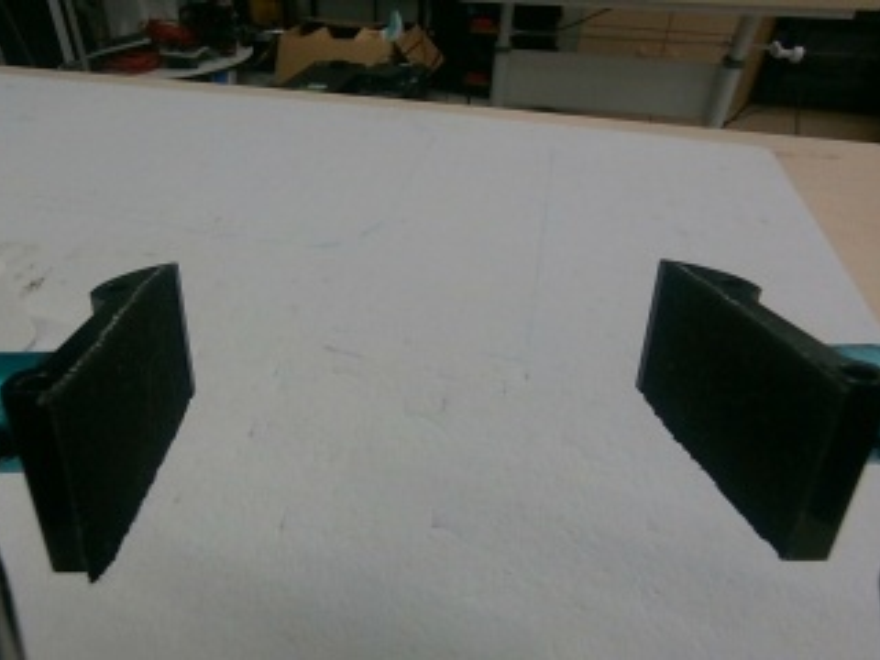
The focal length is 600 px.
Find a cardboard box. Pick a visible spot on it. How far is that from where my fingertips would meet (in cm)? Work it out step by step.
Where the fingertips would meet: at (414, 364), depth ≈ 11.2 cm
Cardboard box: at (334, 42), depth ≈ 238.4 cm
Ahead = object depth - fingertip depth = 238.4 - 11.2 = 227.2 cm
Right of the fingertips ≈ -14.3 cm
Down from the fingertips ≈ -115.3 cm
Distance = sqrt(ahead^2 + right^2 + down^2) = sqrt(227.2^2 + (-14.3)^2 + (-115.3)^2) = 255.2 cm
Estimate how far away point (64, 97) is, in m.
0.446
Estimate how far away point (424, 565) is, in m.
0.140
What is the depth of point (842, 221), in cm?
28.1
